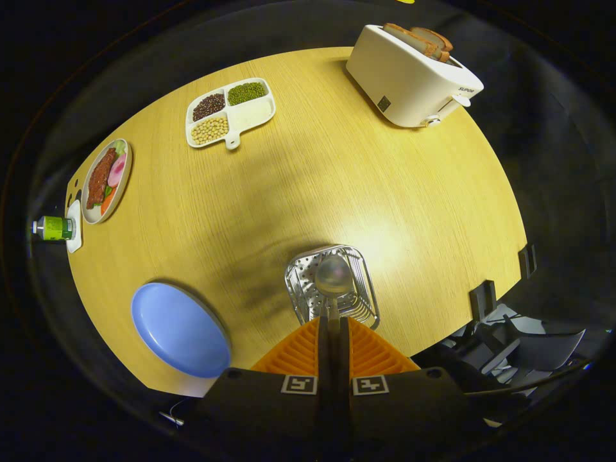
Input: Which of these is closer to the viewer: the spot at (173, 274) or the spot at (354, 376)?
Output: Looking at the spot at (173, 274) and the spot at (354, 376), the camera sits closer to the spot at (354, 376).
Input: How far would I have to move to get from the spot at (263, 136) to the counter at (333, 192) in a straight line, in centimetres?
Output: The vector from the spot at (263, 136) to the counter at (333, 192) has a length of 16.1 cm.
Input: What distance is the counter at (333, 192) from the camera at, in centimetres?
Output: The counter at (333, 192) sits 29.9 cm from the camera.
